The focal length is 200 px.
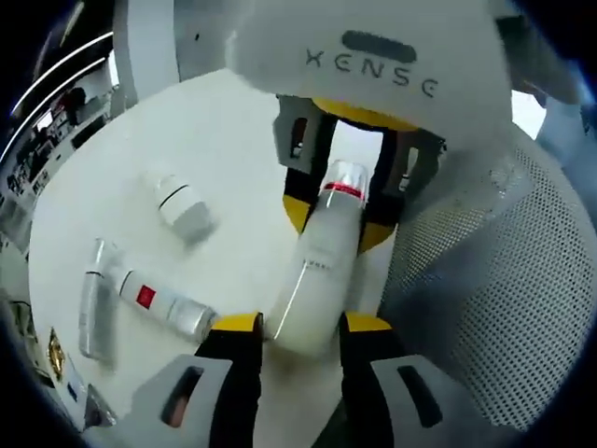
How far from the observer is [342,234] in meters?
0.13

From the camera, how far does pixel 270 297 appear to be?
0.14 m

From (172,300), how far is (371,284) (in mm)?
148

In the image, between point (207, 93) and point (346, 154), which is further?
point (207, 93)

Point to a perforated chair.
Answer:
(485, 308)

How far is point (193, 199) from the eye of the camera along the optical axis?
15.3 centimetres

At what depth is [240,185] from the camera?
210mm

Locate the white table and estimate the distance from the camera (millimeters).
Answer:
(233, 140), 274 millimeters

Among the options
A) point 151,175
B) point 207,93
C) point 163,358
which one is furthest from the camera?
point 207,93

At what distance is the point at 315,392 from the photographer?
96 mm

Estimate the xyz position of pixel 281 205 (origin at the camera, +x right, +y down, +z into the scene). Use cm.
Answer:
(-2.1, -1.8, 19.3)

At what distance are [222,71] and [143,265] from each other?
1302mm

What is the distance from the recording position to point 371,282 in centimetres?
14.8

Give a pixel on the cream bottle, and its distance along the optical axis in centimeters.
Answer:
[317, 271], 11.1 centimeters

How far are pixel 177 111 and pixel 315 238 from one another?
21.49 inches

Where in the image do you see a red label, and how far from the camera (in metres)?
(145, 296), 0.098 metres

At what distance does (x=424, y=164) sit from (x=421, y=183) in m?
0.01

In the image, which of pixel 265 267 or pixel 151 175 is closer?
pixel 265 267

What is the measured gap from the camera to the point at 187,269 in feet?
0.47

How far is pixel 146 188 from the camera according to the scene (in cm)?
20.5

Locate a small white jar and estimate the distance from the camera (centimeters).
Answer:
(184, 207), 14.7 centimeters

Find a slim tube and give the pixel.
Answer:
[93, 299]

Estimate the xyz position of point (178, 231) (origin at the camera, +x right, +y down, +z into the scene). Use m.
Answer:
(-0.108, 0.007, 0.148)
